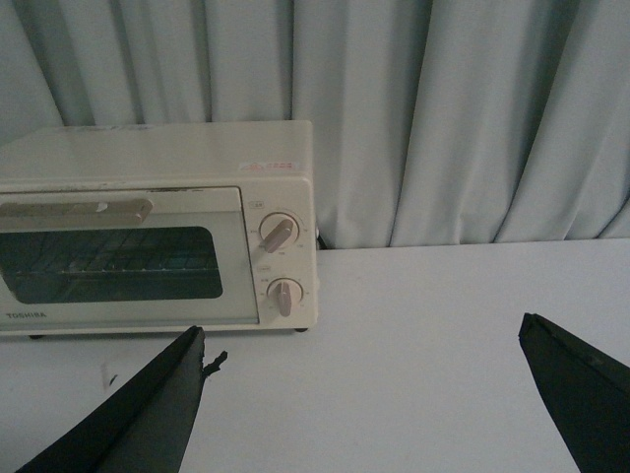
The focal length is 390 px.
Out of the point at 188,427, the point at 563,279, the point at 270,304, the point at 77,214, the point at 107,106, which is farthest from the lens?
the point at 563,279

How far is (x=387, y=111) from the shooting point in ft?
1.637

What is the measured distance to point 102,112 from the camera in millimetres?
493

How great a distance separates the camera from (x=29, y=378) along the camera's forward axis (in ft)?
1.333

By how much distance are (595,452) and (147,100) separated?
0.535 m

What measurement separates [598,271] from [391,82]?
395mm

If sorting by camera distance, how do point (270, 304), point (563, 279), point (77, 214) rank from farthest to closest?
point (563, 279), point (270, 304), point (77, 214)

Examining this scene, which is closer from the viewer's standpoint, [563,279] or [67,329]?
[67,329]

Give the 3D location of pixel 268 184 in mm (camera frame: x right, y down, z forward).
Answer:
(-41, -49, 338)

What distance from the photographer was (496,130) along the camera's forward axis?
1.673 feet

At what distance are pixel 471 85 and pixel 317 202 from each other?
24.6 cm

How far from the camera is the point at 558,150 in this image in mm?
509

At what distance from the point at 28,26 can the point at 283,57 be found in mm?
299

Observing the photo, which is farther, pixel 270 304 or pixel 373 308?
pixel 373 308

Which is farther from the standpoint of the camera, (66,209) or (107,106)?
(107,106)

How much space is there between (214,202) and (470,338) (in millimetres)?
321

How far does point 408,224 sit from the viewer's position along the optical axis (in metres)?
0.588

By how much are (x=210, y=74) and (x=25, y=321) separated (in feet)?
1.143

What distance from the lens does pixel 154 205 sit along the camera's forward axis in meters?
0.344

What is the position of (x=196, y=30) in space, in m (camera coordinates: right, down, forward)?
(-0.138, -0.244, 0.449)

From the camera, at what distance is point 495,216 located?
0.587 m

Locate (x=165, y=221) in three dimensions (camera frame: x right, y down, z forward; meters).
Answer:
(-0.136, -0.018, 0.355)

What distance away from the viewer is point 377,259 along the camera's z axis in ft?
1.934
